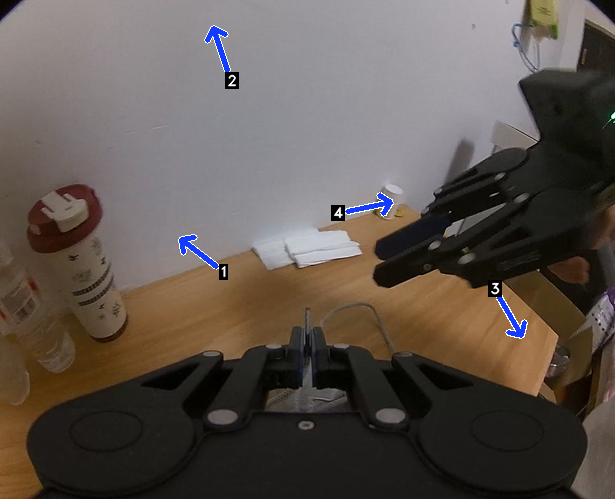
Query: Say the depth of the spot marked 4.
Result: Approximately 58.7cm.
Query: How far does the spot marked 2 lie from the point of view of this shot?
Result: Approximately 21.9cm.
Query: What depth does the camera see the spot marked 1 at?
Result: Approximately 37.8cm.
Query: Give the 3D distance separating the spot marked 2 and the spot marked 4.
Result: 47.7cm
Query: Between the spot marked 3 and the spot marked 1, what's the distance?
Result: My estimate is 60.1cm.
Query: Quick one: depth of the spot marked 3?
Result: About 41.3cm.
